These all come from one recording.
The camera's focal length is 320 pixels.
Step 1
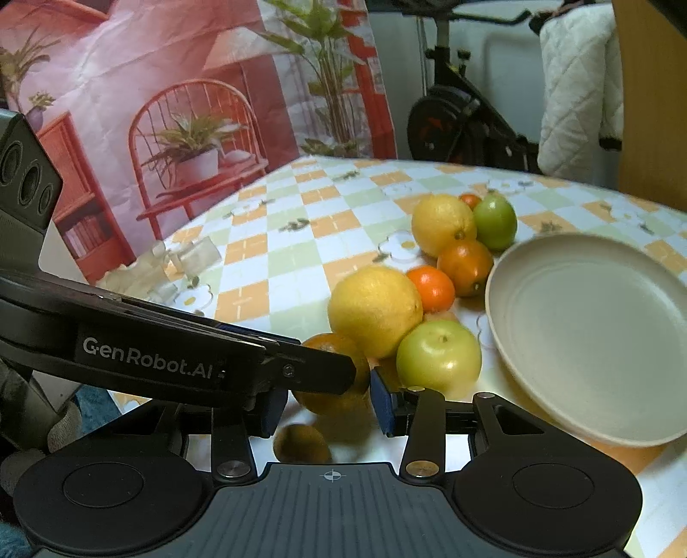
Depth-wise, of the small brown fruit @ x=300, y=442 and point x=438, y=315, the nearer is the small brown fruit @ x=300, y=442.
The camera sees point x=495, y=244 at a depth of 25.6 centimeters.
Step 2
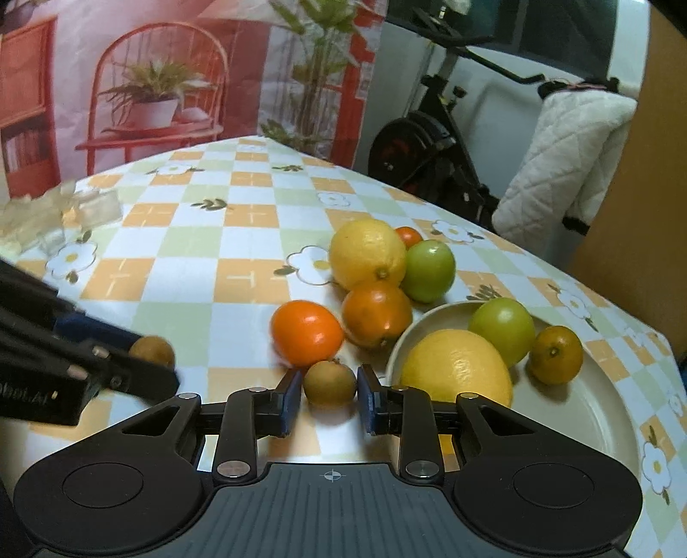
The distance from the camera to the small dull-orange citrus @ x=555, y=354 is 17.3 centimeters.
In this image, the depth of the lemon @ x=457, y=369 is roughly 13.1 centimeters.
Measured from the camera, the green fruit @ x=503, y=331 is 17.6 centimeters away.
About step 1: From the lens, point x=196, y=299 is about 31.7 centimeters away.
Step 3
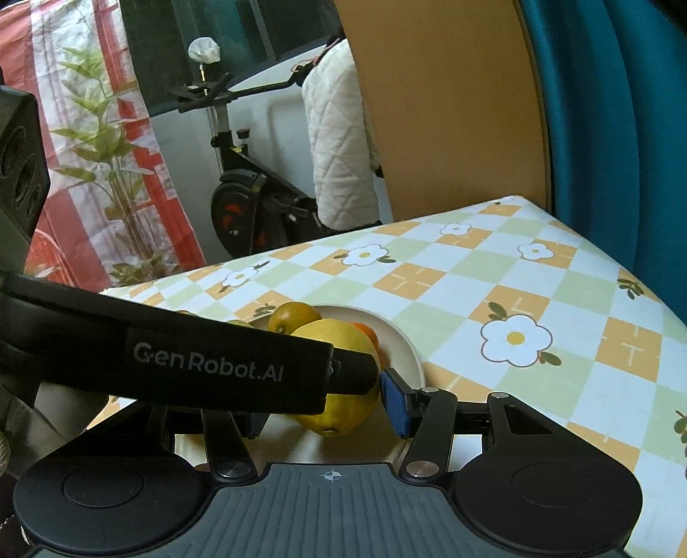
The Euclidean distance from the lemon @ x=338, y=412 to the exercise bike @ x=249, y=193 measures 118.2 centimeters.
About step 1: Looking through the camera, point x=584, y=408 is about 13.1 centimeters away.
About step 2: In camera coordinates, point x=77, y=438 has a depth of 11.6 centimeters.
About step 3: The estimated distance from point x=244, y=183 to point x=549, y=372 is 122.8 centimeters.
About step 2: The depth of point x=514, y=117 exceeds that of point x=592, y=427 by 82.3 centimeters.
